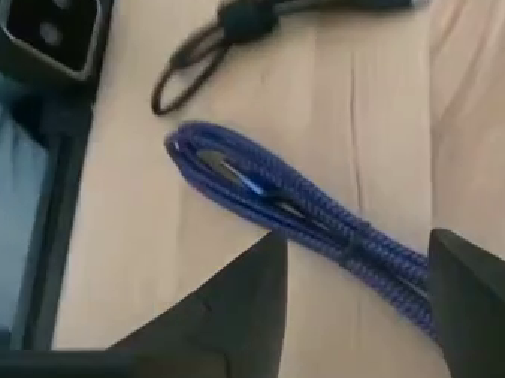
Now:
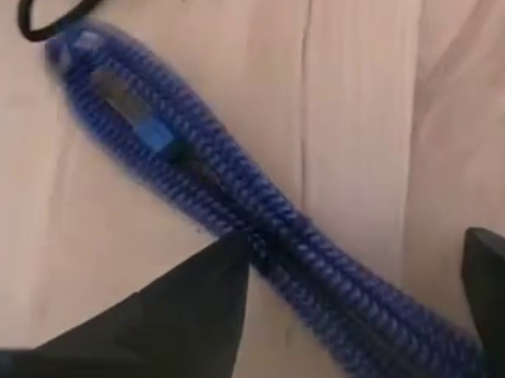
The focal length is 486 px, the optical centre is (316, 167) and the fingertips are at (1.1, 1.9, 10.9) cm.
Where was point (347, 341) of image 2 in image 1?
[405, 299]
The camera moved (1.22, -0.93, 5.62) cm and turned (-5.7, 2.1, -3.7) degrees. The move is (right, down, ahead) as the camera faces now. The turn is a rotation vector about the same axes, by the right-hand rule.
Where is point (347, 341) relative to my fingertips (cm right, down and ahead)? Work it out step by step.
Same point in image 1: (405, 299)
Lens distortion: small
Without the rotation = (405, 299) rotated by (5.7, -2.1, 3.7) degrees = (378, 252)
Parallax in y = 252 - 341 = -89 px
Pixels from centre = 252 - 167 = 85 px
Depth = (focal length * move down - pixels from centre * move ahead) / parallax = (486 * (-0.93) - 85 * 5.62) / (-89) = (-451.98 - 477.7) / (-89) = -929.68 / (-89) = 10.4 cm
Right of the camera = (x - centre x) * depth / focal length = (347 - 316) * 10.4 / 486 = 0.7 cm
Down from the camera = (y - centre y) * depth / focal length = (341 - 167) * 10.4 / 486 = 3.7 cm
From the fingertips = (right, down, depth) - fingertips = (0.7, 3.7, 10.4) - (1.1, 1.9, 10.9) = (-0.4, 1.8, -0.5) cm
Between the fingers? maybe
